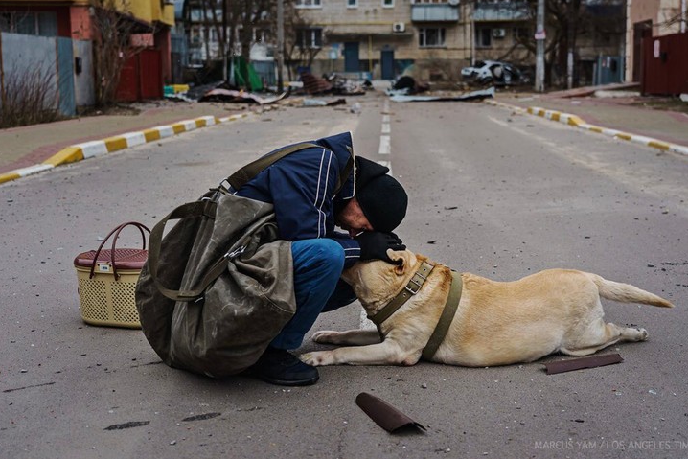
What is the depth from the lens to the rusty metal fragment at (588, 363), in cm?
416.4
